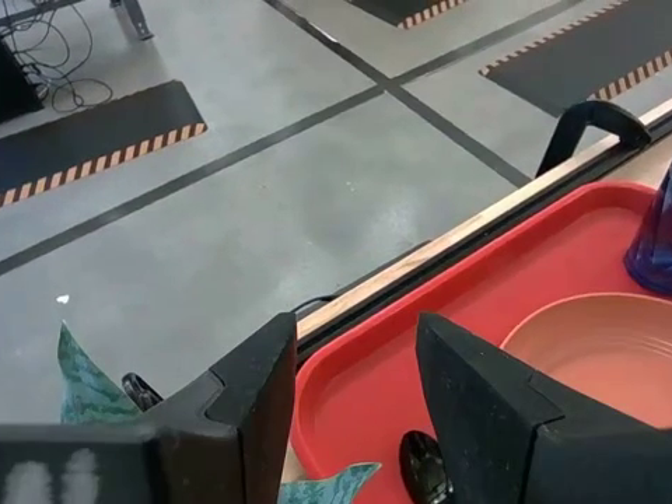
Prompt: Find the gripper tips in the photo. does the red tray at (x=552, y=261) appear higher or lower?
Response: Higher.

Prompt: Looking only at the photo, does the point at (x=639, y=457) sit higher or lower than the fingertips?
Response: Lower.

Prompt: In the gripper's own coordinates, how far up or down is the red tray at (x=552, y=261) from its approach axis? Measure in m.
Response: down by 0.105

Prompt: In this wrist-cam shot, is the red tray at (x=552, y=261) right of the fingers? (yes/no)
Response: Yes.

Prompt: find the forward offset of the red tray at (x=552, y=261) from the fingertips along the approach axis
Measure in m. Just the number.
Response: 0.332

